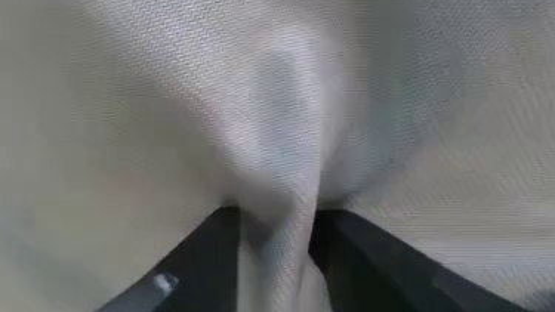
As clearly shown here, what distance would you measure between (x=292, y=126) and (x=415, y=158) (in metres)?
0.03

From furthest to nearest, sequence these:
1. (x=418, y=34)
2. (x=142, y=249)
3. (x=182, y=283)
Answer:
(x=142, y=249) → (x=418, y=34) → (x=182, y=283)

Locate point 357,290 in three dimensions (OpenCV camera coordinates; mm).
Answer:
(14, 24, 87)

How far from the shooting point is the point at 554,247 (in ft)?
0.33

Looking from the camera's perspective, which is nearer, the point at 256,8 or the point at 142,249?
the point at 256,8

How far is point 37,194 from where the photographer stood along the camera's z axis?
0.11 meters

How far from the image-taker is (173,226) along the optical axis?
0.11 metres

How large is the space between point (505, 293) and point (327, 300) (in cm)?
3.7

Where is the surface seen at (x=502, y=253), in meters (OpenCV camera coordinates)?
(0.046, 0.020, 0.102)

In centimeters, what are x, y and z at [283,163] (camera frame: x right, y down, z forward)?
(0.1, 0.1, 9.6)

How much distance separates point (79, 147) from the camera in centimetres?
10.6

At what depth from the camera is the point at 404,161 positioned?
0.10m

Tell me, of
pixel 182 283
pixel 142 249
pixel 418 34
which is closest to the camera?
pixel 182 283

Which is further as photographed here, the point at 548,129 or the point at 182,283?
the point at 548,129

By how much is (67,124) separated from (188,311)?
0.202 feet

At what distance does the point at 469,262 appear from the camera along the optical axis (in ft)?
0.34

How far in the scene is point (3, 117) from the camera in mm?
105

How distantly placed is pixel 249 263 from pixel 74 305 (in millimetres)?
50

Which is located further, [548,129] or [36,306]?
[36,306]

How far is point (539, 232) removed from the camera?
10.1 cm

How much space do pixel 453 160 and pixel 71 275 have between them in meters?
0.09

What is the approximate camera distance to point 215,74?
3.65 inches

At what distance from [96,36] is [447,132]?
0.07 meters
